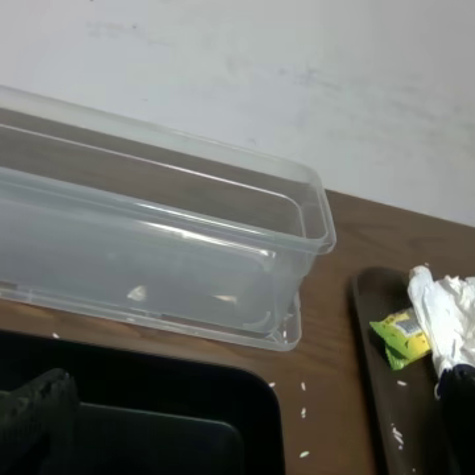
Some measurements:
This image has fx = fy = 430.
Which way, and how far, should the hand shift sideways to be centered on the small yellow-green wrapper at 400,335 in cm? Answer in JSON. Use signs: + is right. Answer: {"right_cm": 11.7}
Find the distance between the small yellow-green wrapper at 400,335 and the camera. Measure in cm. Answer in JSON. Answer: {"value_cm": 34.5}
